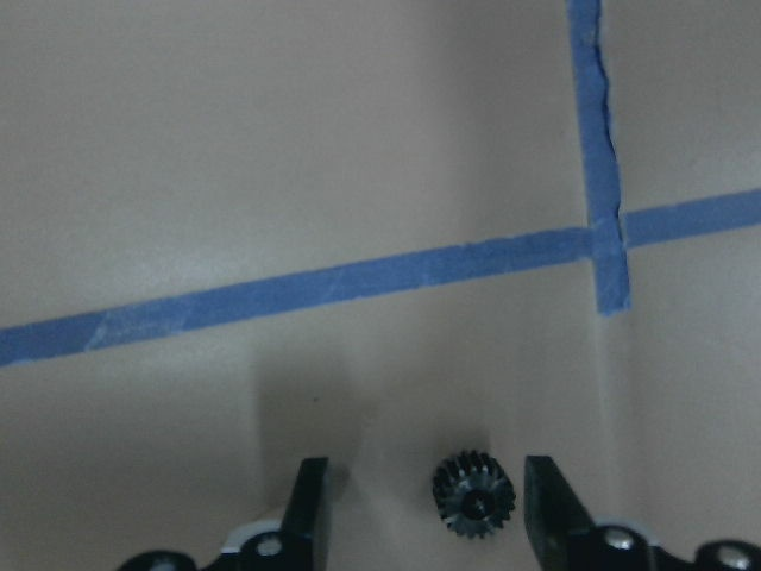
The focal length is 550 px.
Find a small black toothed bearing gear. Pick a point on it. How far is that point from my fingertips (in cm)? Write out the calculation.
Where the fingertips would meet: pixel (426, 485), depth ≈ 16.0 cm
Small black toothed bearing gear: pixel (475, 495), depth ≈ 15.2 cm
Ahead = object depth − fingertip depth = 15.2 − 16.0 = -0.8 cm
Right of the fingertips ≈ 1.3 cm
Down from the fingertips ≈ 0.0 cm
Straight-line distance = √(ahead² + right² + down²) = √((-0.8)² + 1.3² + 0.0²) = 1.5 cm
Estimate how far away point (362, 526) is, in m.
0.161
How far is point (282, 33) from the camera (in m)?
0.139
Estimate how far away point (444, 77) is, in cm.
14.4
